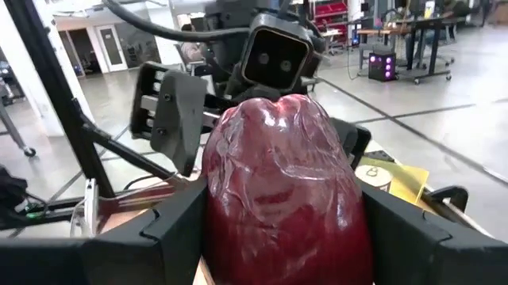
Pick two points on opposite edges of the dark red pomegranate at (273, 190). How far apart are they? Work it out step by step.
Actual span ~ 5.2 cm
Edge pixels: (209, 191), (359, 189)
Span in pixels = sqrt((359 - 209)**2 + (191 - 189)**2) = 150 px
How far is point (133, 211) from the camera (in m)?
0.645
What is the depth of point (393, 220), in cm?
7.3
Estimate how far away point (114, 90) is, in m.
5.068
